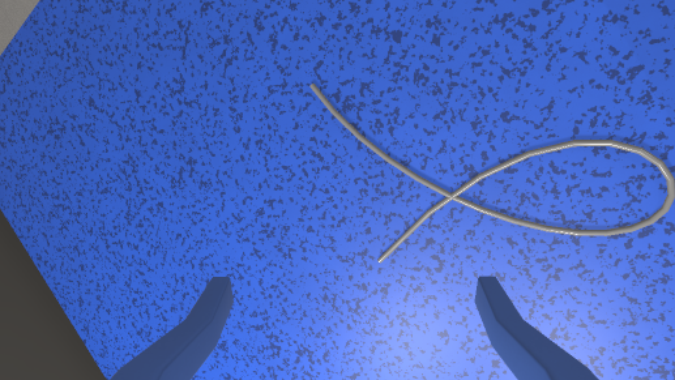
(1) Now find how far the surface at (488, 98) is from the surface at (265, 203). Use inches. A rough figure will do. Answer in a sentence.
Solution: It comes to 10 inches.
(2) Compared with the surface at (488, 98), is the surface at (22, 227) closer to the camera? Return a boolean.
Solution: False
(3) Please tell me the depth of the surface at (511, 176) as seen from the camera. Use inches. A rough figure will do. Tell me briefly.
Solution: Around 15 inches.
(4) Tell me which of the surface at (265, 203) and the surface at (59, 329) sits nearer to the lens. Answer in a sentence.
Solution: The surface at (265, 203) is closer to the camera.
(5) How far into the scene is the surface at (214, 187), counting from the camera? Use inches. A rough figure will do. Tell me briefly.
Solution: 21 inches from the camera.
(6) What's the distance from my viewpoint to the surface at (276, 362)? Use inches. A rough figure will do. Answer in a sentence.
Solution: The depth is 22 inches.
